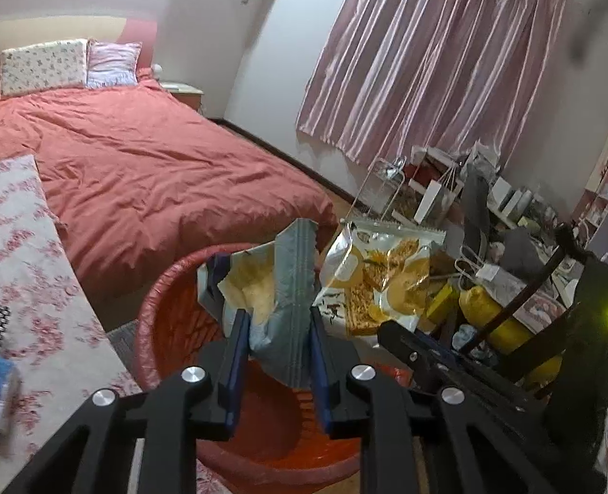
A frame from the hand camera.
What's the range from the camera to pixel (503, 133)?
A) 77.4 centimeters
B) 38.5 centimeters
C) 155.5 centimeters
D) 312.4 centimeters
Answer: C) 155.5 centimeters
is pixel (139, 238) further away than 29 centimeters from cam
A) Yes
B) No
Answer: A) Yes
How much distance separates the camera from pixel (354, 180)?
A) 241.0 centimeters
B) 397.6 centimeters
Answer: A) 241.0 centimeters
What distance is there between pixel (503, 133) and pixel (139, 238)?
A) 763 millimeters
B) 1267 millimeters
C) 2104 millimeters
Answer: C) 2104 millimeters
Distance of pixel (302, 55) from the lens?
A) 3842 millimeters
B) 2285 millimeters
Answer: B) 2285 millimeters
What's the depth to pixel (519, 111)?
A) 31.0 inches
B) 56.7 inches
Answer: B) 56.7 inches
